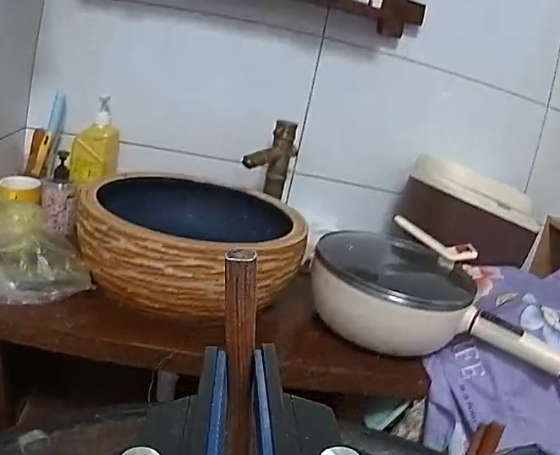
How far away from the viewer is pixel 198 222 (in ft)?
3.253

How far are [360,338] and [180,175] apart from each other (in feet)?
1.615

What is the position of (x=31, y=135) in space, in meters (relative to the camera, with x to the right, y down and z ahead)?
(-0.537, -0.201, 1.027)

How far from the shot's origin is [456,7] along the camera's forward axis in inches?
41.64

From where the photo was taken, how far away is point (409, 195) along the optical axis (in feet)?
3.418

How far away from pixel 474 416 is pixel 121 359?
1.814 ft

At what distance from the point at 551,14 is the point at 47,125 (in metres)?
1.198

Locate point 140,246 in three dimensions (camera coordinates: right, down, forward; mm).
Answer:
(-190, 26, 695)

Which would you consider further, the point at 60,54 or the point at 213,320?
the point at 60,54

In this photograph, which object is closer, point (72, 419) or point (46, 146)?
point (72, 419)

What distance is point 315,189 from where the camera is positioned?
115.1cm

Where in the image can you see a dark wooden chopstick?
(240, 419)

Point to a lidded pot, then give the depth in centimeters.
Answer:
(392, 293), 75.3 centimeters

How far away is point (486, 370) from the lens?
2.580 feet

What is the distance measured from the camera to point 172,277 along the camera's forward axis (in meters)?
0.707

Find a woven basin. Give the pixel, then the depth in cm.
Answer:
(191,242), 70.0 cm

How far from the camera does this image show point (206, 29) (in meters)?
1.013

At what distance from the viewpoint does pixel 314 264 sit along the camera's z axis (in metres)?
0.849

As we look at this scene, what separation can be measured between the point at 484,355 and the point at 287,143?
1.789 ft

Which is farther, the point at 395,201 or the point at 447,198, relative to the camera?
the point at 395,201
